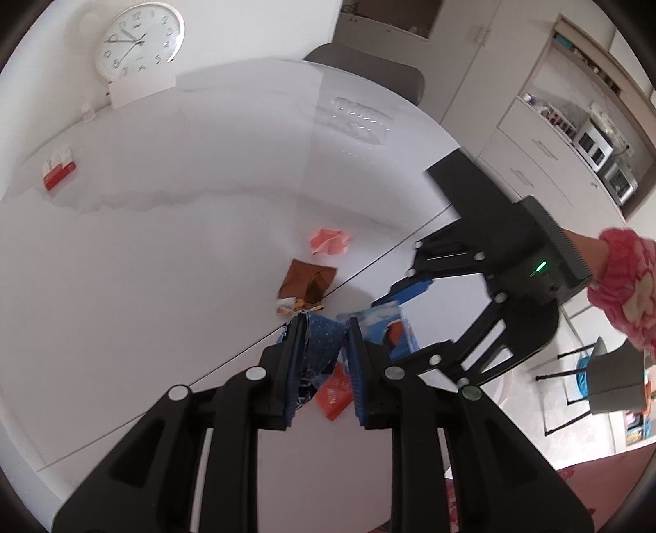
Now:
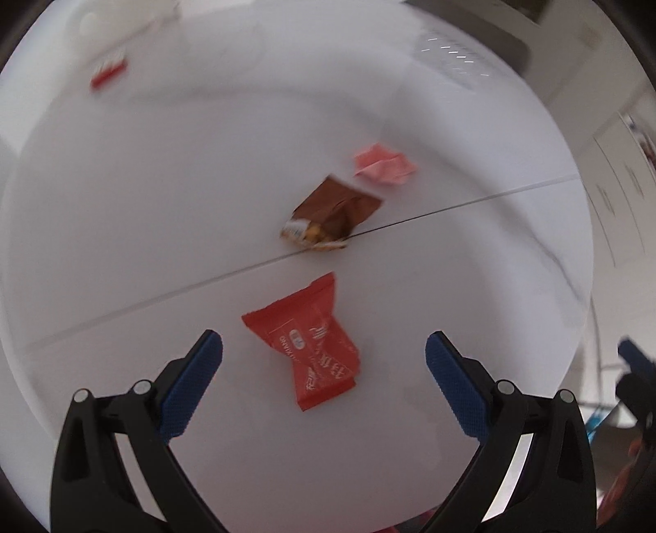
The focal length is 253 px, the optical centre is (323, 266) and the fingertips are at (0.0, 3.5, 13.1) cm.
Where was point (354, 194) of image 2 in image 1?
[317, 269]
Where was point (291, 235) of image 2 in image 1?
[285, 310]
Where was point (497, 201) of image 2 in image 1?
[415, 236]
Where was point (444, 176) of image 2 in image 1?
[373, 232]
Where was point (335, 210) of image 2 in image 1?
[309, 285]
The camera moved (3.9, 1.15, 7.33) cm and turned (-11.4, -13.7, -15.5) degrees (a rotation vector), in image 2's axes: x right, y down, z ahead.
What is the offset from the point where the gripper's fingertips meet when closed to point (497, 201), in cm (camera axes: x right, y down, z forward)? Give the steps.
Match in image 1: (415, 236)
Lens distortion: too large to triangulate
Depth ≈ 21.0 cm
Right of the camera ≈ 18.0 cm
Down from the camera ≈ -6.7 cm
From the fingertips = (right, down, depth) - fingertips = (18.0, -6.7, 21.0) - (0.0, 3.5, 13.1) = (18.0, -10.2, 7.9) cm
Between the fingers? no
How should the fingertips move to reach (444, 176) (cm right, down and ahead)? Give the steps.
Match in image 1: (373, 232)
Lens distortion: too large to triangulate
Depth ≈ 21.0 cm
Right of the camera ≈ 11.5 cm
Down from the camera ≈ -8.6 cm
From the fingertips = (right, down, depth) - fingertips = (11.5, -8.6, 21.0) - (0.0, 3.5, 13.1) = (11.5, -12.1, 7.9) cm
Between the fingers? no
